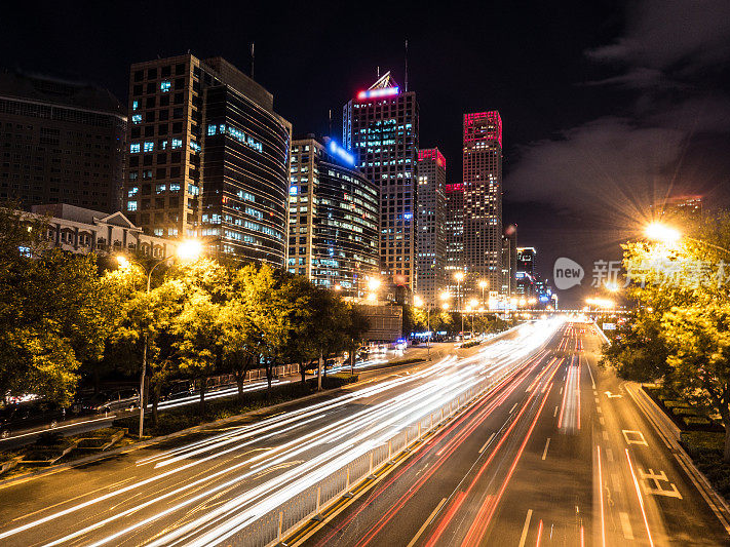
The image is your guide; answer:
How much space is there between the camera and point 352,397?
139 feet

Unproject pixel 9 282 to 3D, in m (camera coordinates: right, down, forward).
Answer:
(-14.87, 0.40, 18.78)

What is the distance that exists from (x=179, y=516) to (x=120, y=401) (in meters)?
25.3

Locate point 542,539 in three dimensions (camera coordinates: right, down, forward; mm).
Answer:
(5957, 8926, 14819)

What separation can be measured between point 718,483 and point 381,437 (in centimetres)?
1663

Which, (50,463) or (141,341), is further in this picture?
(141,341)

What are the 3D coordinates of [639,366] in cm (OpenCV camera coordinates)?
(1722, 588, 2769)

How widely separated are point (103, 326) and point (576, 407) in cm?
3543

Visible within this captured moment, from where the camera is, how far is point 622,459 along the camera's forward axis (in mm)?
23665

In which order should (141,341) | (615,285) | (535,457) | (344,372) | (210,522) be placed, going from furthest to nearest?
1. (344,372)
2. (615,285)
3. (141,341)
4. (535,457)
5. (210,522)

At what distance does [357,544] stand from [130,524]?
8.15 m

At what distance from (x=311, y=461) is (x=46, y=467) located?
12.7 metres

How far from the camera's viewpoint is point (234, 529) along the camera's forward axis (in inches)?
601

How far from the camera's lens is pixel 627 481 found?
20280mm

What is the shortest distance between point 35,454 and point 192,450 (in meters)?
7.36

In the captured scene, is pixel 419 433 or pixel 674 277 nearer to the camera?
pixel 674 277

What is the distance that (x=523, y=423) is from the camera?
31.8 meters

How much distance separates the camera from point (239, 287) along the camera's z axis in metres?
35.7

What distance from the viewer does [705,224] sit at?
21463mm

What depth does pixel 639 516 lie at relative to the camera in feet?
54.6

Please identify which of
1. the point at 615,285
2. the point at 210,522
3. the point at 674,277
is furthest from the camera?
the point at 615,285

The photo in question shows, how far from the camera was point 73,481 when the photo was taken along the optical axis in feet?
66.2

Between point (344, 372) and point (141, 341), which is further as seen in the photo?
point (344, 372)
